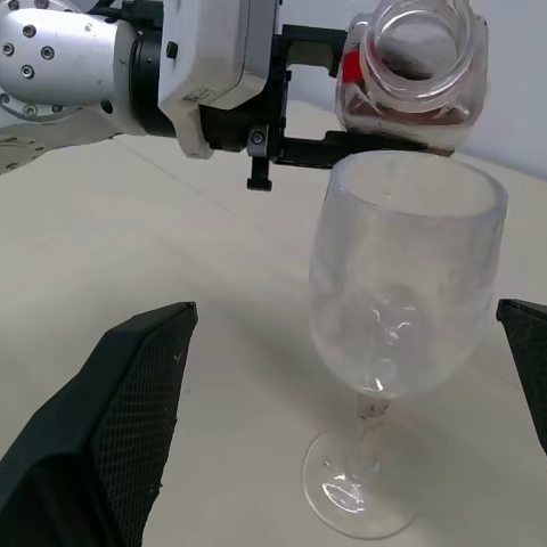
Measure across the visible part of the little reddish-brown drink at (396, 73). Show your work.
True size ≈ 5.3 cm
Opposite edges: (339, 72), (486, 76)
Apparent size = sqrt((486 - 339)^2 + (76 - 72)^2) = 147 px
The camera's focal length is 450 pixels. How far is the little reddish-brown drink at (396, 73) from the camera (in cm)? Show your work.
Depth = focal length * true size / apparent size = 450 * 5.3 / 147 = 16.2 cm
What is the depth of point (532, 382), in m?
0.090
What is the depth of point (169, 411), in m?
0.085
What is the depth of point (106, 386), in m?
0.064
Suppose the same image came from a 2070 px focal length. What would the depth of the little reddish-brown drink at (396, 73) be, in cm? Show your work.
Depth = focal length * true size / apparent size = 2070 * 5.3 / 147 = 74.6 cm
